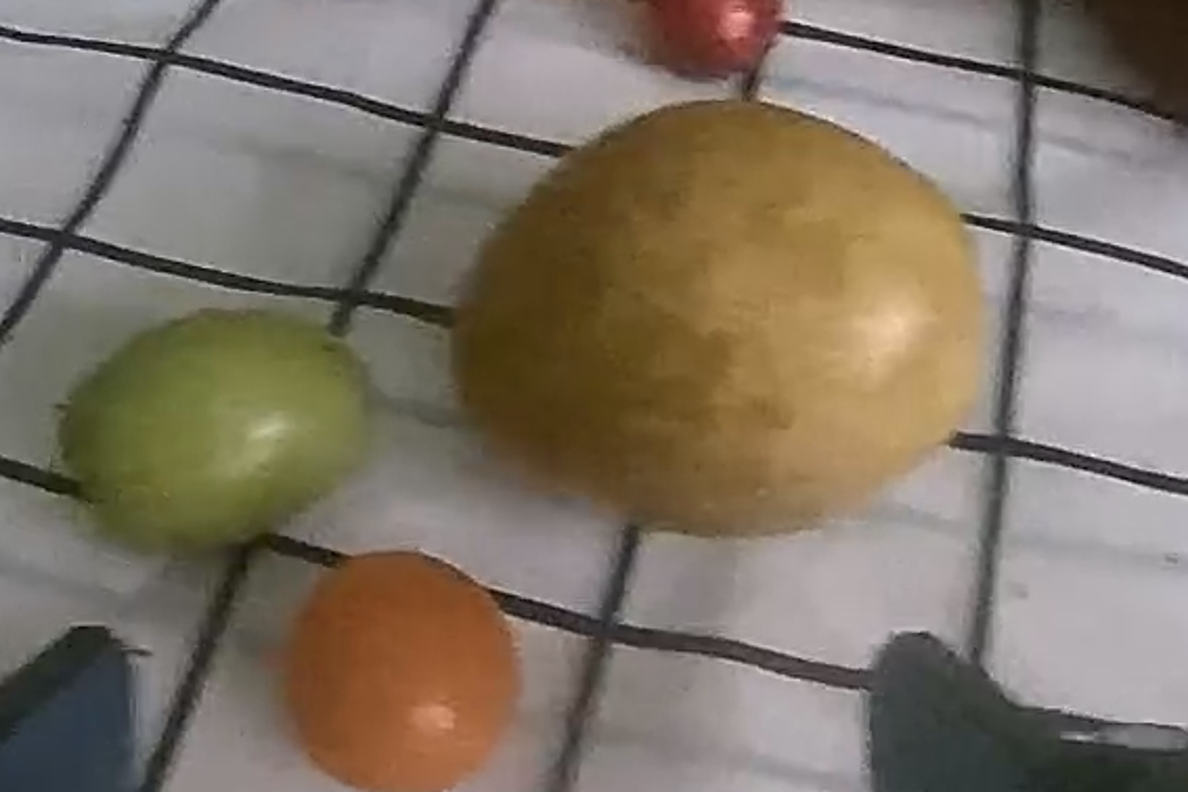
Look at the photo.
If the arm must grab whichever item is horizontally nearer the left edge of the image, which does it take, the big yellow-brown fruit near (728, 319) or the small orange fruit near (401, 677)?
The small orange fruit
With one ping from a sonar on the camera, would it pick up the echo off the small red fruit near (715, 7) before the one off the big yellow-brown fruit near (728, 319)?
No
If y counts upward from the bottom of the image, does min(y of the big yellow-brown fruit near (728, 319), y of the small red fruit near (715, 7)) equal the y of the big yellow-brown fruit near (728, 319)?
Yes
Would a hand coming straight in from the left edge of the frame pass the small orange fruit near (401, 677)'s horizontal position before reaching the big yellow-brown fruit near (728, 319)'s?
Yes
Suppose the wrist-camera picture is spun 180 degrees. Of the small red fruit near (715, 7) or the small orange fruit near (401, 677), which ends up closer to the image's bottom?
The small red fruit
Lit by the same flash from equal distance, which of the small orange fruit near (401, 677) or the big yellow-brown fruit near (728, 319) would block less of the light?
The small orange fruit
